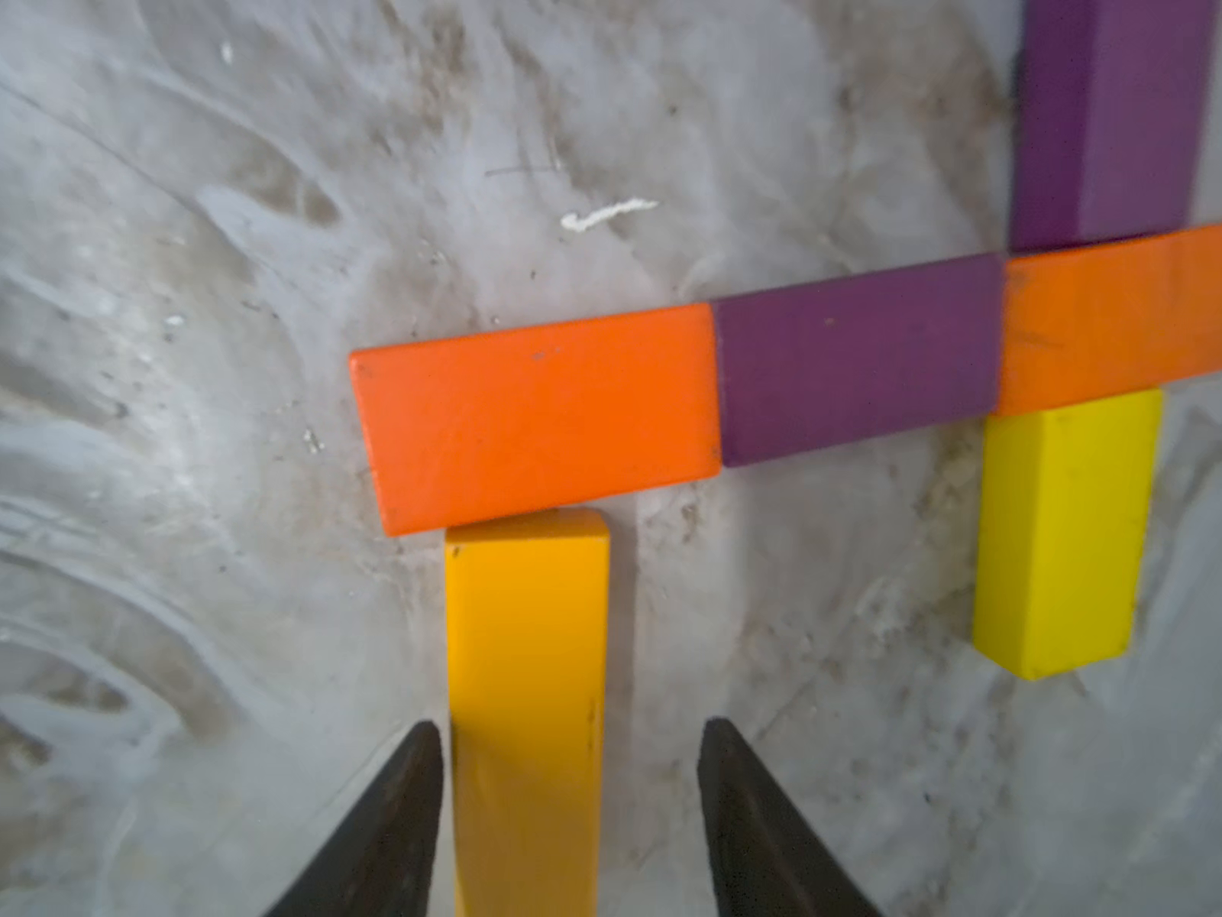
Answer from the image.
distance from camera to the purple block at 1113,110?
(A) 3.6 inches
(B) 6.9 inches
A

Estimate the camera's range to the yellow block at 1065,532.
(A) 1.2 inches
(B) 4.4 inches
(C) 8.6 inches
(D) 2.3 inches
B

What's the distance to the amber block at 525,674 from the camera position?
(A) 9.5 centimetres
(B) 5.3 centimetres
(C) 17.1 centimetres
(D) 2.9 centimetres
A

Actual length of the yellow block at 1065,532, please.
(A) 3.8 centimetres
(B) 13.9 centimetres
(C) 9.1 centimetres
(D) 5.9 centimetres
D

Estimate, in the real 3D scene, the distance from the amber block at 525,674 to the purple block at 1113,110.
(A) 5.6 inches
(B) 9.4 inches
A

